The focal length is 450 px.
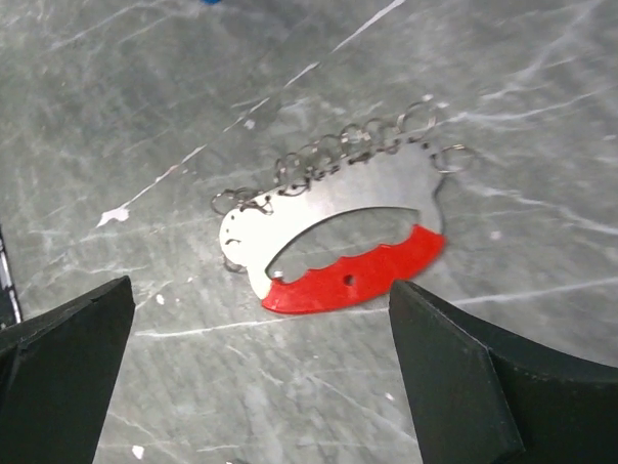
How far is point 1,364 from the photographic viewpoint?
7.8cm

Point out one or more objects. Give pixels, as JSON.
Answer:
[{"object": "keyring", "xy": [338, 221]}]

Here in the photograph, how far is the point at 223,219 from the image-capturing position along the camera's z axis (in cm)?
31.2

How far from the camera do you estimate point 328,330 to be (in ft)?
0.895

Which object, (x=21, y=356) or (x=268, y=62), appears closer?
(x=21, y=356)

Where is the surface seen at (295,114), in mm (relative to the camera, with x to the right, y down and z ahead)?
(-10, -81, 307)

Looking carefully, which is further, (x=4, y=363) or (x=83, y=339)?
(x=83, y=339)

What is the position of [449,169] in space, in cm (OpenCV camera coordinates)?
(8.2, -3.7, 26.6)

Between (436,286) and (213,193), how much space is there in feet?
0.541

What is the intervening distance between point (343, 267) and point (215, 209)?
10.4 centimetres

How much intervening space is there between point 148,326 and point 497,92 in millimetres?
276

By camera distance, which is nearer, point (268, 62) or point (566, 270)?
point (566, 270)

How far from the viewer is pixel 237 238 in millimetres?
305

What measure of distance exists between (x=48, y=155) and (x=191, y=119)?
154 millimetres

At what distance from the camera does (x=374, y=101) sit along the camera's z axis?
29.0 centimetres

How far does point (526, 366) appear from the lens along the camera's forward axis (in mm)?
72

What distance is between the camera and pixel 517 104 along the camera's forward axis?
0.855 ft

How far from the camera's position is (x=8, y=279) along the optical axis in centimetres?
37.4
